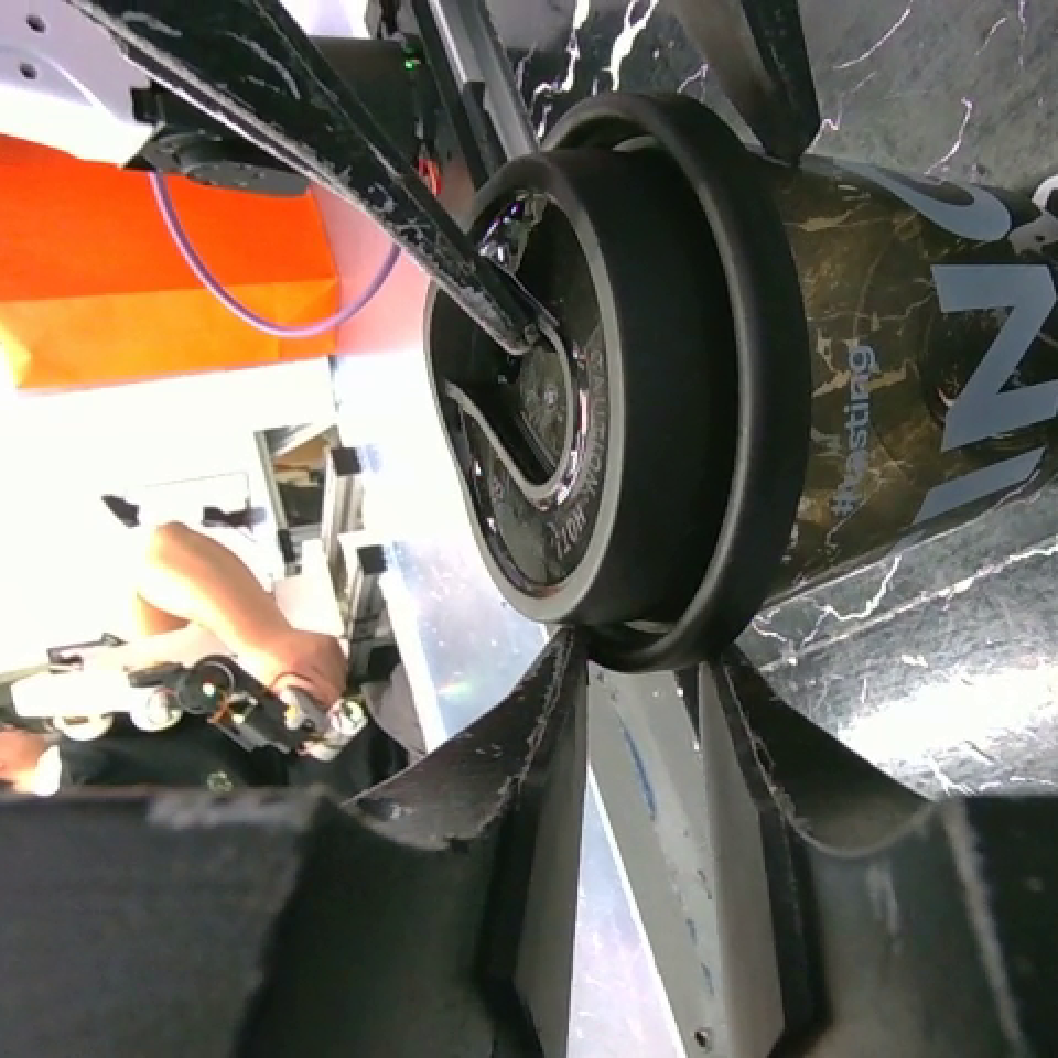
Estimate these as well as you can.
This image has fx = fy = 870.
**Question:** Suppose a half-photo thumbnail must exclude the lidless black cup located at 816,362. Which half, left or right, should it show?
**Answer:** left

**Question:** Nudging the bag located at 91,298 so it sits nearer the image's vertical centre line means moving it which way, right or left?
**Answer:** right

